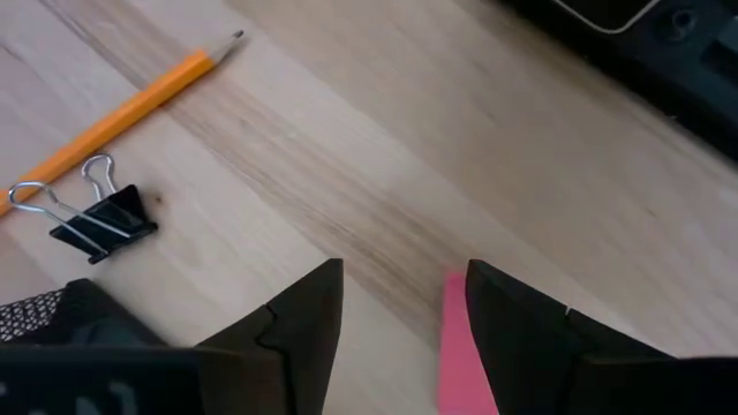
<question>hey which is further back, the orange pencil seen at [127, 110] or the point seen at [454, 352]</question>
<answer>orange pencil</answer>
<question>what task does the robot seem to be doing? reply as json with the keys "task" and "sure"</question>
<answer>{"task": "maybe picking up or tidying small items on a wooden surface", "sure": false}</answer>
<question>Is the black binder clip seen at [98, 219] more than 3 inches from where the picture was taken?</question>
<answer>Yes.</answer>
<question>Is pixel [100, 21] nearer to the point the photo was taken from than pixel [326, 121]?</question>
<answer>No.</answer>
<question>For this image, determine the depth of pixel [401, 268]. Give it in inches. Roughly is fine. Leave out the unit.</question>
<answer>5</answer>
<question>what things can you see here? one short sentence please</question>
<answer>there's an orange pencil, a black binder clip, a flat pink item, a black mesh item, a dark object in the top right corner and the black gripper, all over a light wood surface.</answer>
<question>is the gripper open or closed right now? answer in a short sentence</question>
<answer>it's open, with a clear gap between the two fingers.</answer>
